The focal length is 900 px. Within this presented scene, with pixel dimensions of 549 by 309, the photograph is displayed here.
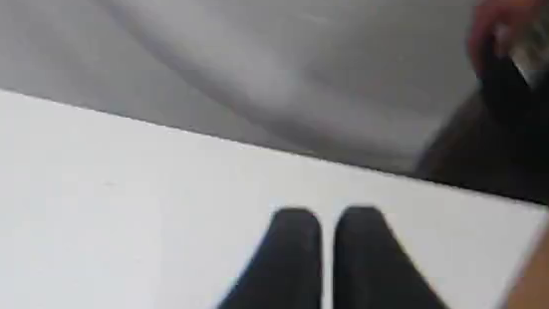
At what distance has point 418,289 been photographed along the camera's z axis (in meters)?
0.10

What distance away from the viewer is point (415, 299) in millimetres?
92

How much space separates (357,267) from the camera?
0.10 m

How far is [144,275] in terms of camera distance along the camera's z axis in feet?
1.97

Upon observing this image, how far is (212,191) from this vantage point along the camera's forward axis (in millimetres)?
706

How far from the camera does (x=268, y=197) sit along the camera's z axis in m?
0.72

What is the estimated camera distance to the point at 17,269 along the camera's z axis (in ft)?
1.86

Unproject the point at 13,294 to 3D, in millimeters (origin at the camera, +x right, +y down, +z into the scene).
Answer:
(-152, 80, 548)

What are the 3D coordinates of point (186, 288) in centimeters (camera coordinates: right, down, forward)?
(-5.7, 8.6, 60.3)

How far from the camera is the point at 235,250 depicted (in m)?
0.66

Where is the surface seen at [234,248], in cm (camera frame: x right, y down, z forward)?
(-2.8, 6.7, 65.5)

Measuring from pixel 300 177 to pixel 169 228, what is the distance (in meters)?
0.16

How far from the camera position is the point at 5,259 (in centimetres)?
56.9
